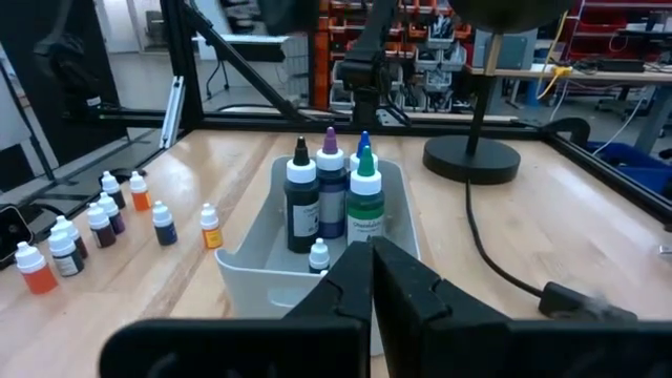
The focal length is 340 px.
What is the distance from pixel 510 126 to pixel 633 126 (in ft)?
11.045

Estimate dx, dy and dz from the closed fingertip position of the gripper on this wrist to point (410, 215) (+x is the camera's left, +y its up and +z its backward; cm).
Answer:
(-5.0, -0.3, -18.0)

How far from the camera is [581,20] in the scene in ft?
10.965

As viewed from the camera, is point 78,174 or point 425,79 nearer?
point 425,79

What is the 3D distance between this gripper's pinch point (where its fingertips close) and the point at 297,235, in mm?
239

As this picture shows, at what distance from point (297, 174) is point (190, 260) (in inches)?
5.69

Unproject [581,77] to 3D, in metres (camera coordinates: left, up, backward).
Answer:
(-1.459, 0.682, -2.036)

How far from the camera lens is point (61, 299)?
0.295m

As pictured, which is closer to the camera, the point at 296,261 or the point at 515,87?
the point at 296,261

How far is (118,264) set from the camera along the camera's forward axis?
338mm

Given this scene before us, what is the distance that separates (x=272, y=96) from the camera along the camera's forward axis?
681 millimetres

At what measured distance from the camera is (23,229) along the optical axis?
343mm

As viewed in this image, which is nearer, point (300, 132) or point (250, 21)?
point (250, 21)

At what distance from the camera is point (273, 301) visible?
0.222m

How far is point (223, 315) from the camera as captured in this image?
0.933 feet

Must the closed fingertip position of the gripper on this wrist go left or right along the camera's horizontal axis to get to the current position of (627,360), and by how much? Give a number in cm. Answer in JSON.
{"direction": "right", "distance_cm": 2.0}

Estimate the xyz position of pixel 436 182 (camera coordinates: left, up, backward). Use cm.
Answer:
(-14.7, 1.3, -51.2)

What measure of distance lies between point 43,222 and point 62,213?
36 mm

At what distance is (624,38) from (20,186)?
5.069m

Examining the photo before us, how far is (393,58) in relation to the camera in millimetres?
2125

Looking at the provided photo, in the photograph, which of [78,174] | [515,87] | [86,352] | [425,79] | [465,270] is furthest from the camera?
[515,87]

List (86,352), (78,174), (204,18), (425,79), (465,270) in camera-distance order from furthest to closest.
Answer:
(78,174)
(425,79)
(204,18)
(465,270)
(86,352)

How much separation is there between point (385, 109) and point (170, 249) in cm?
49.6

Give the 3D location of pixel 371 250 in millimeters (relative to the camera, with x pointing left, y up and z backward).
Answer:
(-9, -16, -92)

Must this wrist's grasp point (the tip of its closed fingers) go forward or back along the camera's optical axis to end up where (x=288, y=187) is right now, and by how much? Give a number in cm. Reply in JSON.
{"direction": "forward", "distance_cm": 21.2}

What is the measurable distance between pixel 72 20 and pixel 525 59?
2160 millimetres

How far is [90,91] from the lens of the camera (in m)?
0.701
